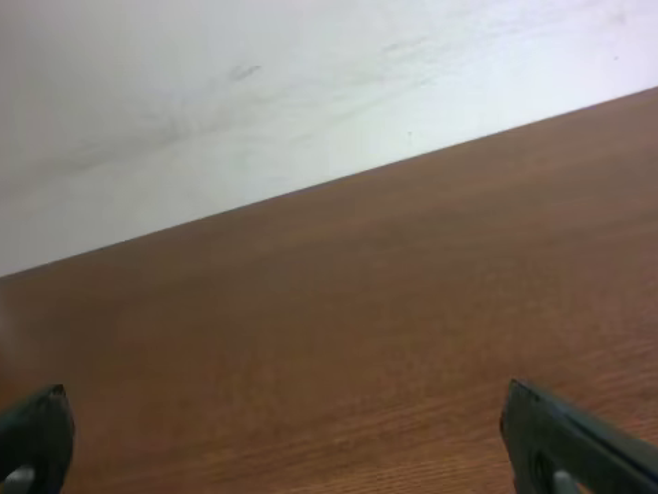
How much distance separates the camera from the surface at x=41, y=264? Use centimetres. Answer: Roughly 64.3 cm
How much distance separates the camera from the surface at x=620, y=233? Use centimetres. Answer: Roughly 38.2 cm
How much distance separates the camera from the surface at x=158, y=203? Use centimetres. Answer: Roughly 61.6 cm
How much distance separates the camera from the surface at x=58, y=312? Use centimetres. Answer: Roughly 50.7 cm
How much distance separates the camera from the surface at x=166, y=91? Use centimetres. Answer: Roughly 54.3 cm
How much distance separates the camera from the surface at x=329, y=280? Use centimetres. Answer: Roughly 42.7 cm
